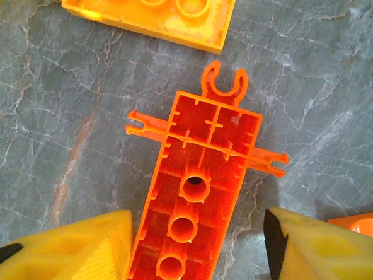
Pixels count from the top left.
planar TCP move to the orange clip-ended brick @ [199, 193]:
0 cm to the right / 1 cm up
